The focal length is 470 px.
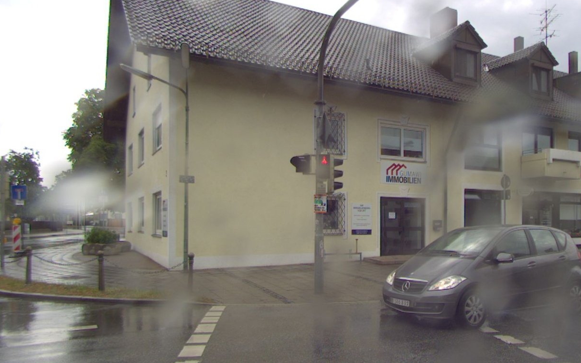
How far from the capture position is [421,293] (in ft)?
24.9

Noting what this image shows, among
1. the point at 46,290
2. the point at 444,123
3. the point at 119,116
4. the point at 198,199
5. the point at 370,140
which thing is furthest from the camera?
the point at 119,116

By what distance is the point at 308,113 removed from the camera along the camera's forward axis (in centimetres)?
1633

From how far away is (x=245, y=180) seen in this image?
15263mm

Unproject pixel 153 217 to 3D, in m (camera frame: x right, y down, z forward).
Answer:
(-4.82, 1.24, 17.19)

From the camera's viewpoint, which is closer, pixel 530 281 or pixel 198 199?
pixel 530 281

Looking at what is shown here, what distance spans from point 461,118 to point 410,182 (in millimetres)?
3930

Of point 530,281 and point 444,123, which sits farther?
point 444,123

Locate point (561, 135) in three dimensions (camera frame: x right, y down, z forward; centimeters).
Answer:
(1301, -217, 2170)

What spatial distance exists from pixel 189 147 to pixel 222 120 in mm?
1313

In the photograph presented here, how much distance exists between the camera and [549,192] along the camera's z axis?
834 inches

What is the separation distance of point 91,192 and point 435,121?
57.1 ft

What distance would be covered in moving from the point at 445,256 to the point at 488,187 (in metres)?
13.1

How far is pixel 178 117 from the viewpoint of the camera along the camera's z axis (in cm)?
1452

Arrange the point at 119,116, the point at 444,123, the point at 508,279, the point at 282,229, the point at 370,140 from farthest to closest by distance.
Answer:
the point at 119,116, the point at 444,123, the point at 370,140, the point at 282,229, the point at 508,279

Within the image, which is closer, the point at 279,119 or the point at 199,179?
the point at 199,179

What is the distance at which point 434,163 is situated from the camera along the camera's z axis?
18.4m

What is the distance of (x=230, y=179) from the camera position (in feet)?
49.3

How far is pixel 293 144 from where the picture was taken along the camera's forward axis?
52.6 feet

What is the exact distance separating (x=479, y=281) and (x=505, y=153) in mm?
14908

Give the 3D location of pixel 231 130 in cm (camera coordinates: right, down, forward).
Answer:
(-182, -152, 1518)

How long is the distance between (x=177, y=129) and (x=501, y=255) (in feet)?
33.6

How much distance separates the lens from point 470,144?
19567 mm
